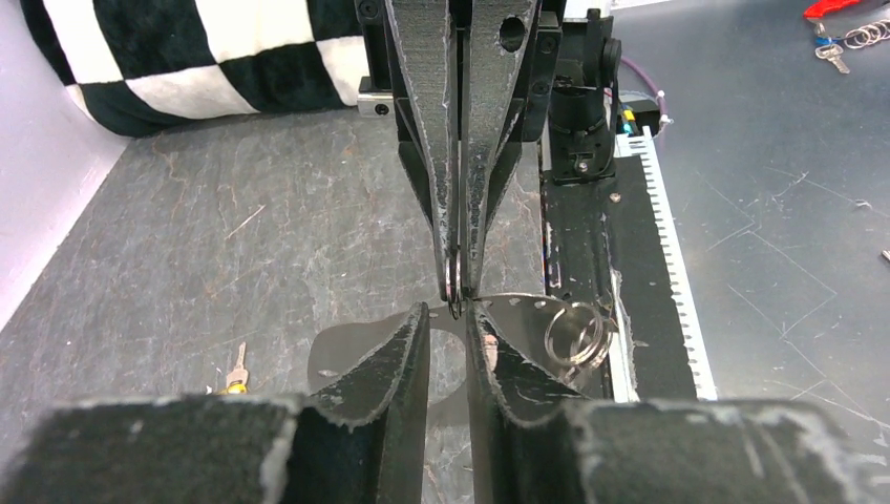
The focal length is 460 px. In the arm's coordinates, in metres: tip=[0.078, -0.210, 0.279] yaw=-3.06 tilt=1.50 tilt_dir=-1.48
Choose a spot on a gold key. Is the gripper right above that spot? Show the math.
Gold key: at (236, 378)
Going straight down, the gripper lands at: (446, 310)
Error right in the image ≈ -0.291 m
Error up in the image ≈ 0.098 m, after correcting for the viewing angle (in raw pixels, the point is below the landing spot)
Image right, in the arm's axes = (cos(yaw), sin(yaw)) = (cos(-3.06), sin(-3.06)) = (-0.997, -0.082)
Image up, in the arm's axes = (-sin(yaw), cos(yaw)) = (0.082, -0.997)
Move = error right × image right + error up × image up = -0.291 × (-0.997, -0.082) + 0.098 × (0.082, -0.997) = (0.298, -0.074) m
Target = tip + move = (0.078, -0.210) + (0.298, -0.074) = (0.376, -0.284) m
Length of the move = √(0.298² + (-0.074)²) = 0.307 m
Lined up (within 0.02 m)? 0.307 ≥ 0.02, so no
